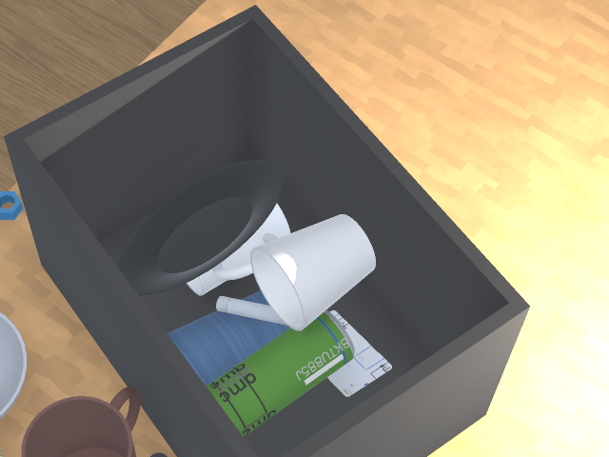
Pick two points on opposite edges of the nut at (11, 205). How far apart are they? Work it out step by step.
Actual size ≈ 2.9 cm
Edge pixels: (11, 191), (11, 219)
Size in pixels = 219 - 191 = 28 px
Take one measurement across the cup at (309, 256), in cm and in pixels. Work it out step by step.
Actual size ≈ 6.8 cm
Edge pixels: (295, 232), (336, 301)
Size in pixels = √((336 - 295)² + (301 - 232)²) = 80 px
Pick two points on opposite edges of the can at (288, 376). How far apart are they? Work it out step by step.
Actual size ≈ 5.2 cm
Edge pixels: (266, 344), (301, 394)
Size in pixels = √((301 - 266)² + (394 - 344)²) = 61 px
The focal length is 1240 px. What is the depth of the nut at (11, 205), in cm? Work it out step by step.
Depth = focal length × actual size / size in pixels = 1240 × 2.9 / 28 = 128.4 cm
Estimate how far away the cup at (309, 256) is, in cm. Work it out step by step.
Depth = focal length × actual size / size in pixels = 1240 × 6.8 / 80 = 105.4 cm
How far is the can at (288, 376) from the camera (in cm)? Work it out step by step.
Depth = focal length × actual size / size in pixels = 1240 × 5.2 / 61 = 105.7 cm
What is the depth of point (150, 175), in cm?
122.1
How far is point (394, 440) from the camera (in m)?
1.03
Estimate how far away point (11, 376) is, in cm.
115.8
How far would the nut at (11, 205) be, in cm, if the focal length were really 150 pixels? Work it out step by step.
Depth = focal length × actual size / size in pixels = 150 × 2.9 / 28 = 15.5 cm
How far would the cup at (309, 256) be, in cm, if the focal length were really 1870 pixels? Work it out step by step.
Depth = focal length × actual size / size in pixels = 1870 × 6.8 / 80 = 158.9 cm
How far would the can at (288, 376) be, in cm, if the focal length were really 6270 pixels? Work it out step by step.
Depth = focal length × actual size / size in pixels = 6270 × 5.2 / 61 = 534.5 cm
